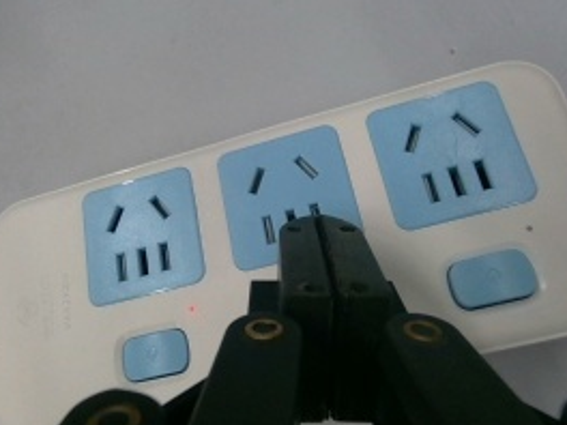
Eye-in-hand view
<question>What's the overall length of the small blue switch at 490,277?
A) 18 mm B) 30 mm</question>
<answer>A)</answer>
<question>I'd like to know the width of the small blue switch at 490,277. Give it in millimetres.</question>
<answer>11 mm.</answer>
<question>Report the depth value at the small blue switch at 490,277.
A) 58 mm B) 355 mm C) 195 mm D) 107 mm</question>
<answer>D)</answer>
